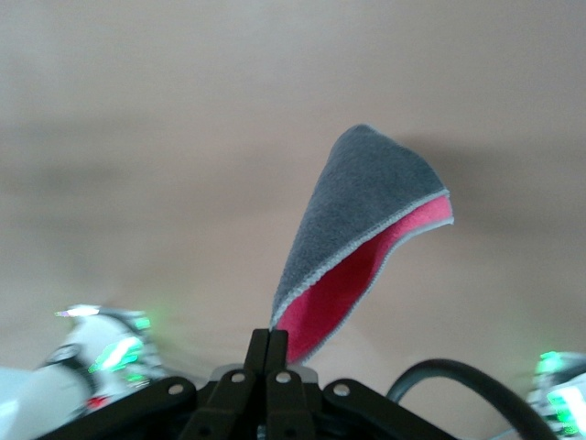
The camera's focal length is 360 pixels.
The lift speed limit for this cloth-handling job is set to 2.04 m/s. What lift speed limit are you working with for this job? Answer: 2.04 m/s
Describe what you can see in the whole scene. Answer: My black gripper is in the foreground at the bottom, holding up a folded cloth that is grey on one side and pinkish red on the other. A blurry, pale beige surface fills the background. White objects with glowing green lights can be seen at the lower left and lower right, and a black cable curves up at the lower right.
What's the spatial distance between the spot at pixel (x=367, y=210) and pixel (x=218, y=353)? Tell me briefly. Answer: 75.9 cm or so.
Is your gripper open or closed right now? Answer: My gripper is closed, with its fingers pinched together on a piece of cloth.
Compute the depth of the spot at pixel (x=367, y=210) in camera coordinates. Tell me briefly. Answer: Somewhere near 16.9 cm.
